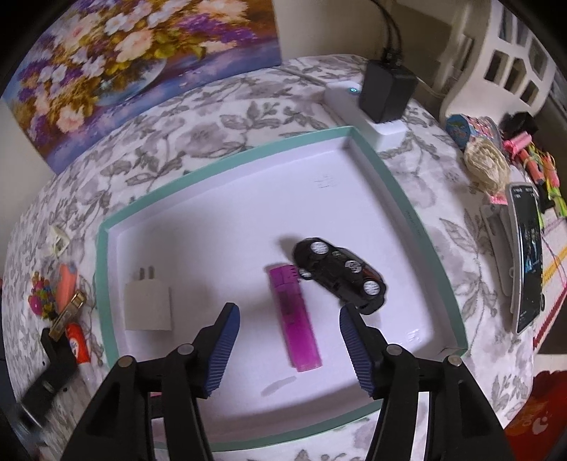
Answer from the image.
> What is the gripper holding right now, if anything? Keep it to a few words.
Nothing, its jaws are open
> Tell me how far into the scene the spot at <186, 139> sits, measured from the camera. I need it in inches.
9.4 inches
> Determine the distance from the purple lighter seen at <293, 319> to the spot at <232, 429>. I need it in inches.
4.5 inches
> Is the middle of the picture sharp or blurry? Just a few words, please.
Fairly sharp and clear
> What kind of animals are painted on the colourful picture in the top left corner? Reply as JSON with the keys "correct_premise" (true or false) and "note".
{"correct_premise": false, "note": "The picture shows flowers, not animals."}
